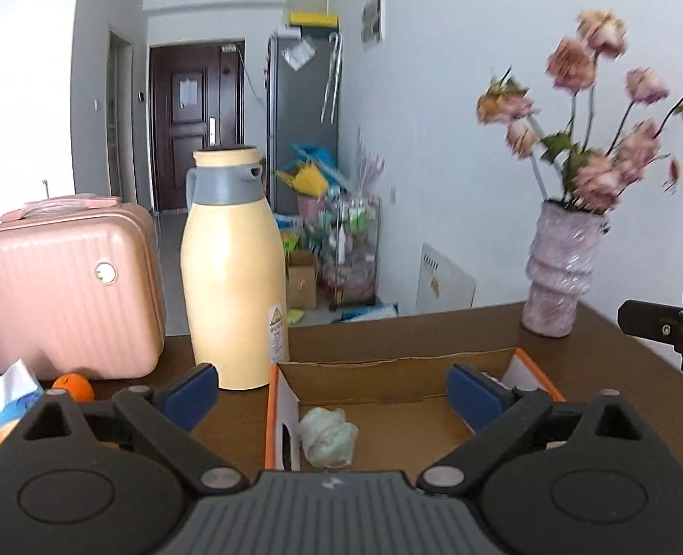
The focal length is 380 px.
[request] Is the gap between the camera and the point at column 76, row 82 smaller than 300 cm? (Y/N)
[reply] Y
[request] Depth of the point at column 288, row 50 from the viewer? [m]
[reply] approx. 2.554 m
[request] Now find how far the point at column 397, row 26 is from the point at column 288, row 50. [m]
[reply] approx. 1.231 m
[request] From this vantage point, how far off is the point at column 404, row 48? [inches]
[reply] approx. 63.5 in
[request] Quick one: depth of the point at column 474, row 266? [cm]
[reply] approx. 129.5 cm
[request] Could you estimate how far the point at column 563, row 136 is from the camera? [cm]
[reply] approx. 44.1 cm
